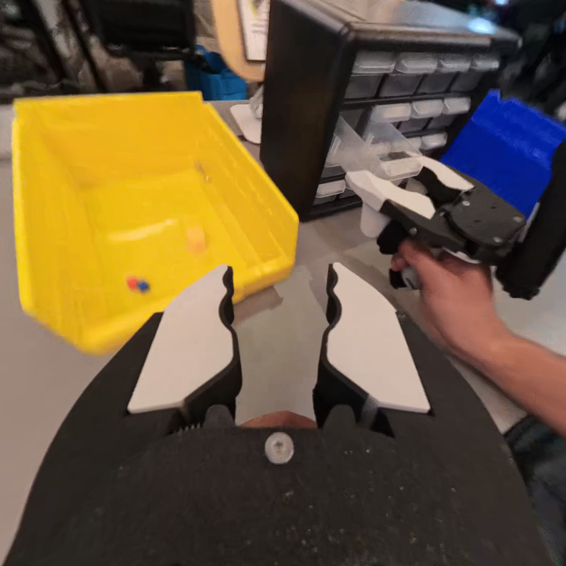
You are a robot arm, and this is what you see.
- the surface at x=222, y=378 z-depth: 6.8 centimetres.
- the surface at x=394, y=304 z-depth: 31.1 centimetres.
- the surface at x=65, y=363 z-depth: 22.9 centimetres.
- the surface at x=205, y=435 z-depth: 5.1 centimetres.
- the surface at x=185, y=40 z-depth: 134.4 centimetres.
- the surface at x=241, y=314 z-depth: 27.9 centimetres.
